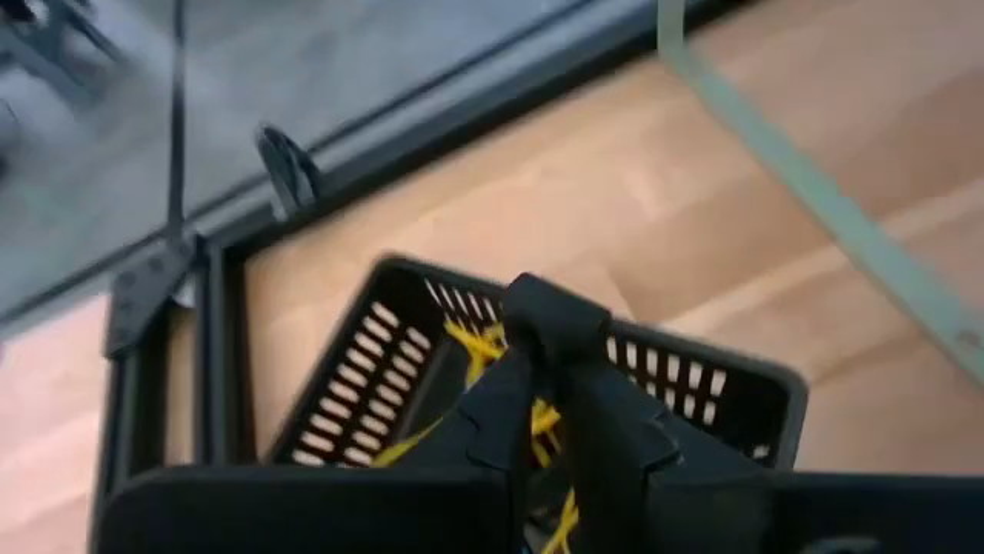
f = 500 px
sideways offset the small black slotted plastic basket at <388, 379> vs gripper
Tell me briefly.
Roughly 0.057 m left.

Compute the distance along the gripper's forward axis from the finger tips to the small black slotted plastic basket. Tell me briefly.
0.089 m.

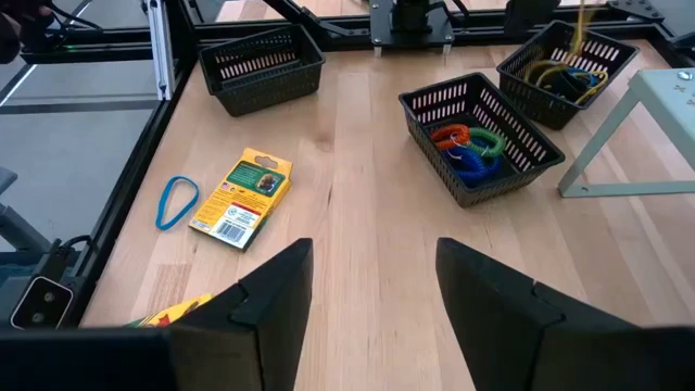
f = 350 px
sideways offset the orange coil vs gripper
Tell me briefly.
Roughly 0.113 m right.

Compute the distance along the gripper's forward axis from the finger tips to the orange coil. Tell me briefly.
0.292 m.

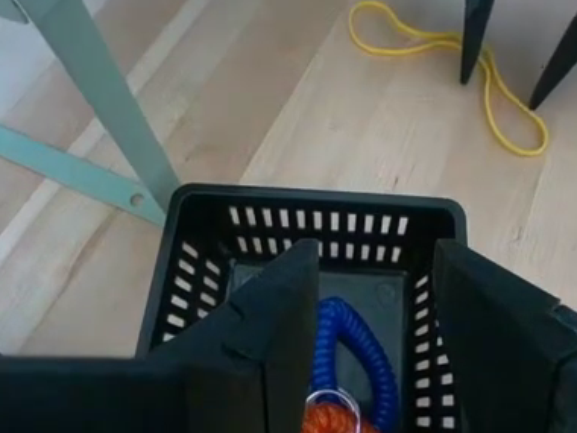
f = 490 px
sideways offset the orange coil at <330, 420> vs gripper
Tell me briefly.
Roughly 0.010 m left.

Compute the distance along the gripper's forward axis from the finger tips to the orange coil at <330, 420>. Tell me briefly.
0.036 m.

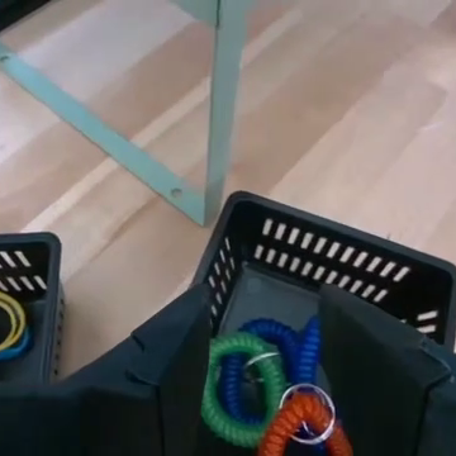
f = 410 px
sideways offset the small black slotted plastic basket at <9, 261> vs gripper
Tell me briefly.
Roughly 0.112 m left.

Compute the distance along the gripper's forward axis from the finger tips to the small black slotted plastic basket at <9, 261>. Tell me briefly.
0.079 m.

